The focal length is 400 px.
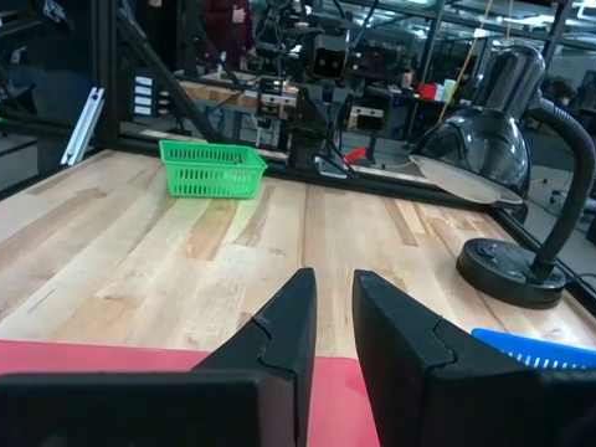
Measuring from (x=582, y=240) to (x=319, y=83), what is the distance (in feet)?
11.10

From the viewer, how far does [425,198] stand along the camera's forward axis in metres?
0.75

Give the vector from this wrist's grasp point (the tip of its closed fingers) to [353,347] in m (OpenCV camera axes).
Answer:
(0.036, 0.091, 0.247)

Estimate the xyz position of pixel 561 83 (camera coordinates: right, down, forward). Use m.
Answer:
(2.777, -1.469, 4.173)

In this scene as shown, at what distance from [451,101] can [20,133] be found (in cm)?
343.6

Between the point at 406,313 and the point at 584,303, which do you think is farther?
the point at 584,303

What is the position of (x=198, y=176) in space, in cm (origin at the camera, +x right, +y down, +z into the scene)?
(-14.2, -6.6, 57.8)

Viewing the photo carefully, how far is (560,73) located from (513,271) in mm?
4753

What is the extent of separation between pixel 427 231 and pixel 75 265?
1.560 feet

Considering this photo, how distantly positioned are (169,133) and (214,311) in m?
0.58

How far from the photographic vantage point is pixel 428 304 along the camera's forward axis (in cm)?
43.5

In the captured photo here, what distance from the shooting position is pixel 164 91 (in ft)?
2.71

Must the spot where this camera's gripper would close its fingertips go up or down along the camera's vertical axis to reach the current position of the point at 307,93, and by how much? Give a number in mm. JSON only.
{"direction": "up", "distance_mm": 204}

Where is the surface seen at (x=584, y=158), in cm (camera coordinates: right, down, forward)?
(31.3, -7.1, 43.5)

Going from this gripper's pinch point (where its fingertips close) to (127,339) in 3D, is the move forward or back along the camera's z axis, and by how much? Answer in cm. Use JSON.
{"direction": "forward", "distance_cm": 21.1}

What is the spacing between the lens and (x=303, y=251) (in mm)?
500

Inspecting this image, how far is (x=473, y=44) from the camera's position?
379.2cm

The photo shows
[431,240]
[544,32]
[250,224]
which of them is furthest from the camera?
[544,32]

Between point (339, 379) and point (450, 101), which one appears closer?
point (339, 379)

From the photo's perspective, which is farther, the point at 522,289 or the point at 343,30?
the point at 343,30

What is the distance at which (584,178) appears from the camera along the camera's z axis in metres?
0.44

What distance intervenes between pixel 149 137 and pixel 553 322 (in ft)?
2.35

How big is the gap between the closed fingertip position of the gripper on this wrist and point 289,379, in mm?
55

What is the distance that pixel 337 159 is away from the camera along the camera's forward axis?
76.5cm

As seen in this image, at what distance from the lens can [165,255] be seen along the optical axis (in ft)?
1.46

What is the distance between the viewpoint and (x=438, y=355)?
0.208ft

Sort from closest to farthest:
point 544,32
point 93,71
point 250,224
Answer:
point 250,224 → point 93,71 → point 544,32
